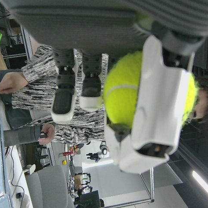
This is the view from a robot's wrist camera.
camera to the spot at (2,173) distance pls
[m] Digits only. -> 0.756
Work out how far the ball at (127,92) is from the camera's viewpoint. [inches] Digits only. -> 3.9
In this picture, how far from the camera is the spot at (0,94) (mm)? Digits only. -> 1140
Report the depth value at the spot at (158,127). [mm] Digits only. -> 74
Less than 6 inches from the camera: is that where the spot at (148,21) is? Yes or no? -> yes
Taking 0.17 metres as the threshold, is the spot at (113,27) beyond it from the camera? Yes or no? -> no
